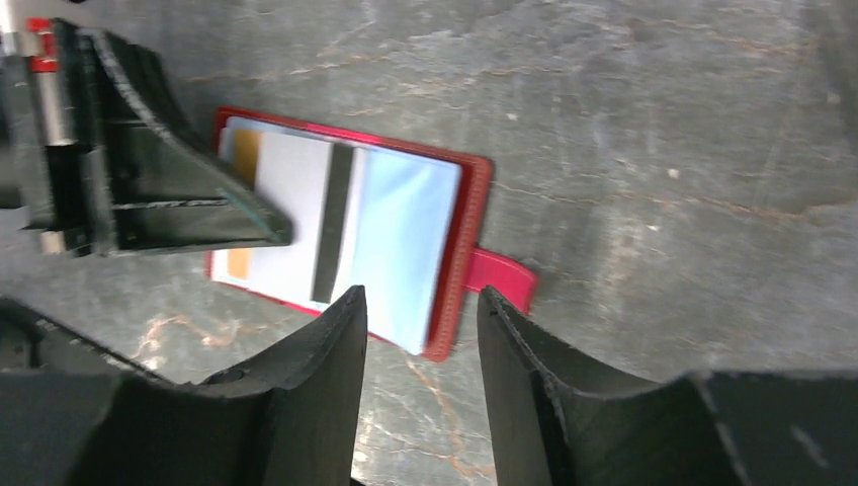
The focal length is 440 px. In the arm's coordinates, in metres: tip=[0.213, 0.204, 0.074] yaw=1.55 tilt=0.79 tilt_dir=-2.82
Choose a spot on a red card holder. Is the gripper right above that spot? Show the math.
Red card holder: at (475, 268)
Going straight down, the gripper lands at: (467, 259)
Offset right in the image ~ 0.003 m
Offset up in the image ~ -0.005 m
Image right, in the arm's axes = (cos(yaw), sin(yaw)) = (cos(1.55), sin(1.55)) = (0.021, 1.000)
Image up, in the arm's axes = (-sin(yaw), cos(yaw)) = (-1.000, 0.021)
Move = offset right * image right + offset up * image up = 0.003 * (0.021, 1.000) + (-0.005) * (-1.000, 0.021) = (0.005, 0.003) m
New position = tip + move = (0.213, 0.204) + (0.005, 0.003) = (0.218, 0.207) m
Distance to move = sqrt(0.005**2 + 0.003**2) = 0.006 m
Lined up (within 0.02 m)? 0.006 < 0.02, so yes
